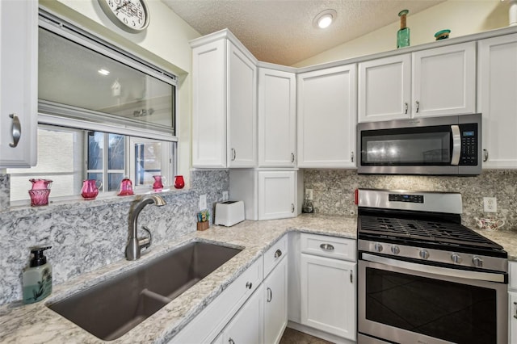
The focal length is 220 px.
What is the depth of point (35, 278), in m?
0.85
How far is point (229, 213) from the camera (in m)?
1.89
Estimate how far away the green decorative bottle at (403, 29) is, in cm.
186.7
